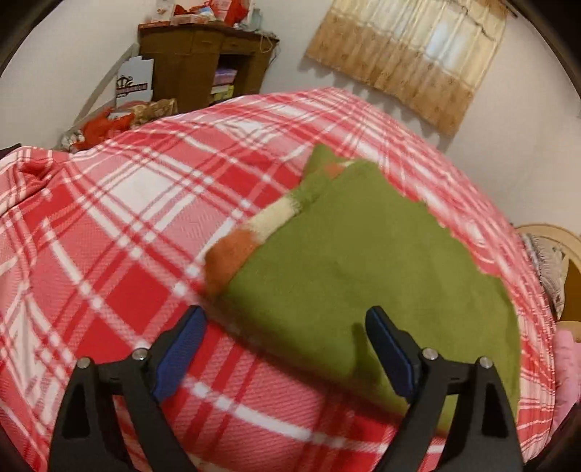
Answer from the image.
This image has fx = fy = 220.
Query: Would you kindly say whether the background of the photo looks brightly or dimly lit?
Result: Brightly lit
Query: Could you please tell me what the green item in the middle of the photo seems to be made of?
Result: Soft fabric
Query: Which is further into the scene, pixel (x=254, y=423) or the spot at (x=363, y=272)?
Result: the spot at (x=363, y=272)
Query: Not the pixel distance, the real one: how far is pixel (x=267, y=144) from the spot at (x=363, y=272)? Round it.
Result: 7 in
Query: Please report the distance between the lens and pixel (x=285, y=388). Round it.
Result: 4 in
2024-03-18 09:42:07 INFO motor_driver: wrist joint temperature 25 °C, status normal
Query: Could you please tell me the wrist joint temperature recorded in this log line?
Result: 25 °C
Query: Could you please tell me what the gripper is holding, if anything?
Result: The gripper does not appear to be holding anything, as its dark fingers are spread apart.
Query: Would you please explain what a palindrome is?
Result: A palindrome is a word or phrase that reads the same forwards and backwards, such as "level".
